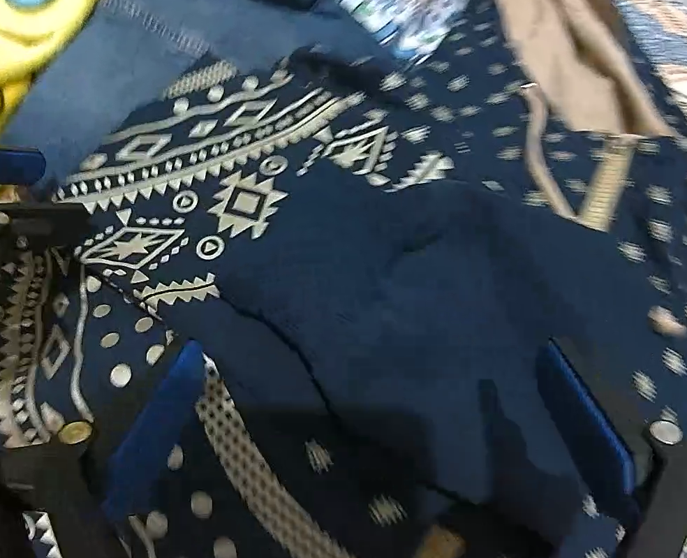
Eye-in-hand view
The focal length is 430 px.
Query: Determine whether the surface at (141, 292) is positioned farther from the camera than the surface at (639, 152). (yes/no)
Result: no
Query: Determine whether the surface at (235, 19) is positioned farther from the camera than the surface at (114, 142). (yes/no)
Result: yes
Query: Determine whether the surface at (587, 68) is positioned farther from the camera than the surface at (254, 474). (yes/no)
Result: yes
Query: Range to the surface at (249, 276), in inches?
Result: 6.6
Query: What is the Euclidean distance between the surface at (254, 474) and the surface at (235, 19), in inches?
Result: 10.9
